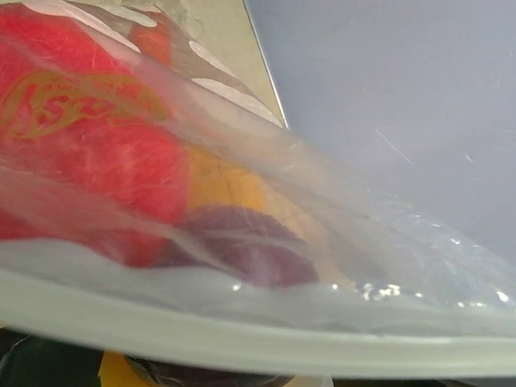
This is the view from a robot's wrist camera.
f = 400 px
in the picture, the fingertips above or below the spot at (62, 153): below
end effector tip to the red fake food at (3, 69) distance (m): 0.141
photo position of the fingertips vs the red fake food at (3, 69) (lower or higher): lower
